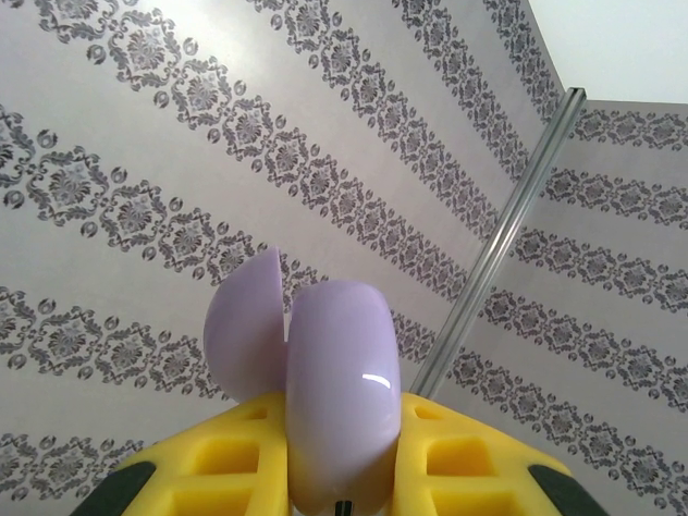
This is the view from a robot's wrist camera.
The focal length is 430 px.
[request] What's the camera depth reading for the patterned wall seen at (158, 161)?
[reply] roughly 404 mm
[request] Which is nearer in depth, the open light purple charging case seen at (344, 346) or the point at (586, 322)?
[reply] the open light purple charging case seen at (344, 346)
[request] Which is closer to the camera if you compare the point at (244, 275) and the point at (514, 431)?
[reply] the point at (244, 275)
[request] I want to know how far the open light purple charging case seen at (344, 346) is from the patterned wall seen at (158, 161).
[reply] roughly 392 mm
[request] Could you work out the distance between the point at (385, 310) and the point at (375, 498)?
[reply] roughly 32 mm
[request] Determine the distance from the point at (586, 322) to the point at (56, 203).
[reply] roughly 772 mm
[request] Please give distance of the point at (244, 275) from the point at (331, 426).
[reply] roughly 39 mm
